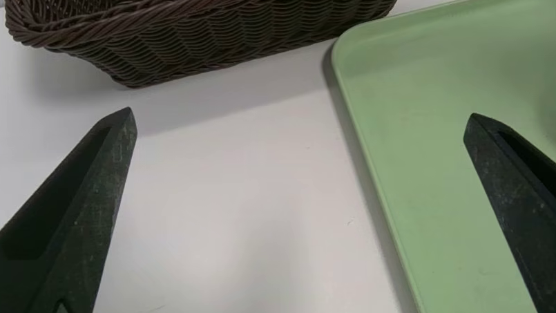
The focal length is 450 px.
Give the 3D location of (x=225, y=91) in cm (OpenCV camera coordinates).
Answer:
(-4.2, -5.1, 34.9)

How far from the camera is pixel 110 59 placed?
30.8 cm

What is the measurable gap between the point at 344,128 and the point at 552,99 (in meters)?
0.141

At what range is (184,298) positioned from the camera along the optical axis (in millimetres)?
271

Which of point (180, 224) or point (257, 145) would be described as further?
point (257, 145)

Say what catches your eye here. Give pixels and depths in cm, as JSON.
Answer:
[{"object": "light green plastic tray", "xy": [445, 92], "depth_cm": 31.7}, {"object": "dark brown woven wicker basket", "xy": [238, 16], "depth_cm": 29.4}]

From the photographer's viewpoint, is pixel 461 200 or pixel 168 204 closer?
pixel 461 200

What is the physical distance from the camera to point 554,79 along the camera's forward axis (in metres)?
0.310

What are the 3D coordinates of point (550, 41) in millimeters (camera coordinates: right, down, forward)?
(200, -85, 327)

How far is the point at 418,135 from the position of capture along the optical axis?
0.303 meters

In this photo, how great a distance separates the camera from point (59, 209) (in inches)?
3.18

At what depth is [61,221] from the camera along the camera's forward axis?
0.257 ft

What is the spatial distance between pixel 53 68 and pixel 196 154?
6.92 inches

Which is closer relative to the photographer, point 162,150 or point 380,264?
point 380,264

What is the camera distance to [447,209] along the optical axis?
27.5 centimetres

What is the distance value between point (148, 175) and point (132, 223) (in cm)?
3.7

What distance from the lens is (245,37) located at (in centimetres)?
32.7

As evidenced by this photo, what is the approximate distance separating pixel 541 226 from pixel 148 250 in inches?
9.72
